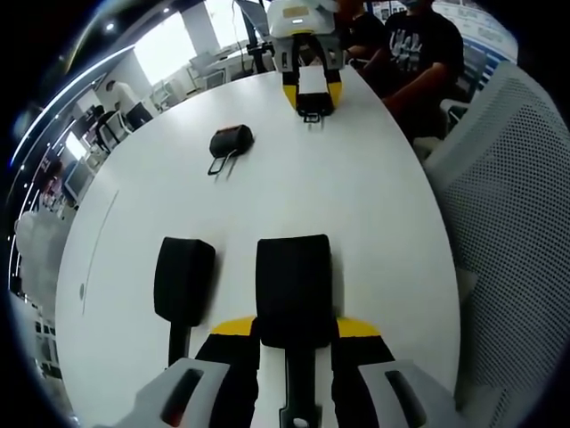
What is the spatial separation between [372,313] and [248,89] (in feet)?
1.632

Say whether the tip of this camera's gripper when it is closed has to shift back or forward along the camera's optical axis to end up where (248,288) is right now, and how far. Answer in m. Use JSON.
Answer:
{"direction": "forward", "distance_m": 0.028}

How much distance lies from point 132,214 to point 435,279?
0.399 meters

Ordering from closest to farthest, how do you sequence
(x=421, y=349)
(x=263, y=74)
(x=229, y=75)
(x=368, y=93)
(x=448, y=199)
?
(x=421, y=349) → (x=448, y=199) → (x=368, y=93) → (x=263, y=74) → (x=229, y=75)

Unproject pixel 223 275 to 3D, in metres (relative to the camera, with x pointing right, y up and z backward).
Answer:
(-0.060, -0.041, -0.152)

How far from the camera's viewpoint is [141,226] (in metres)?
0.205

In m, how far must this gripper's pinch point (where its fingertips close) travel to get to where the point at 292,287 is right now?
0.026

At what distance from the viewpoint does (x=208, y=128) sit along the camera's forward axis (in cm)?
28.7

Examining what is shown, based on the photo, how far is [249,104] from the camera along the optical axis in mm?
304

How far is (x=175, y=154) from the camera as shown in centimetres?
27.1

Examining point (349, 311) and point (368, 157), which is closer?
point (349, 311)

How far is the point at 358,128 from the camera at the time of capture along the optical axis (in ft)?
0.697

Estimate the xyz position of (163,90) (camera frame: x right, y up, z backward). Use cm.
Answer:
(-265.1, 279.0, -237.0)

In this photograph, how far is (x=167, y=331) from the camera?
13.3 cm

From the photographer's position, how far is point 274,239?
0.394ft

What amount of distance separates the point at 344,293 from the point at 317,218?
68mm

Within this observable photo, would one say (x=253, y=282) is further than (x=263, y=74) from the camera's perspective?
No

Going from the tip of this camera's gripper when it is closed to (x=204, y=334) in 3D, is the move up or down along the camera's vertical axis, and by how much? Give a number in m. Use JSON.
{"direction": "down", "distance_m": 0.033}

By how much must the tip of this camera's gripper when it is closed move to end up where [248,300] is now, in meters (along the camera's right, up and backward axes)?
(-0.039, 0.001, -0.023)

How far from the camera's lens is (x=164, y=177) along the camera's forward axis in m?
0.243

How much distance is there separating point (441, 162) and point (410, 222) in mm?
92

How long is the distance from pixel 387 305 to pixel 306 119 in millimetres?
246

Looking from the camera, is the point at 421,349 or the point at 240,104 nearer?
the point at 421,349

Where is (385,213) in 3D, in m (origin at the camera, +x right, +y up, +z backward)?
(0.081, 0.012, -0.152)

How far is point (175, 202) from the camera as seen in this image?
20.8 cm

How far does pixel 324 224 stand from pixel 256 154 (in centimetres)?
12.7

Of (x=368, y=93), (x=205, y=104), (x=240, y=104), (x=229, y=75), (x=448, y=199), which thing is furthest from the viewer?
(x=229, y=75)
